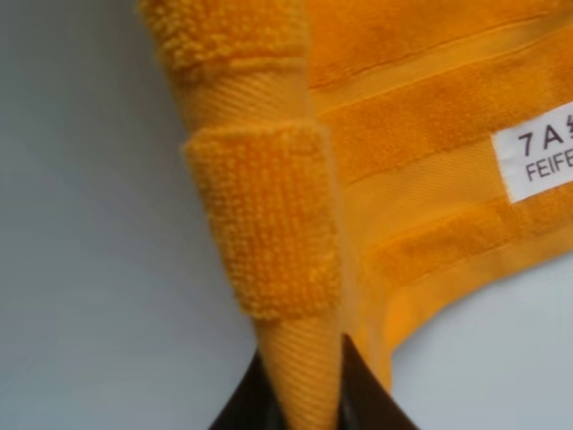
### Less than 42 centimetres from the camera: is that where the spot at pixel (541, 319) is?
Yes

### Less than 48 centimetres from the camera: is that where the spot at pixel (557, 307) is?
Yes

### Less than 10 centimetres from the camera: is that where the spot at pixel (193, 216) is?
No

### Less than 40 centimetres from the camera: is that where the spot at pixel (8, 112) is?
Yes

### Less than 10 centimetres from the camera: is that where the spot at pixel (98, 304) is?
No

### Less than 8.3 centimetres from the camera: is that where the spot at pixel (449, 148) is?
No

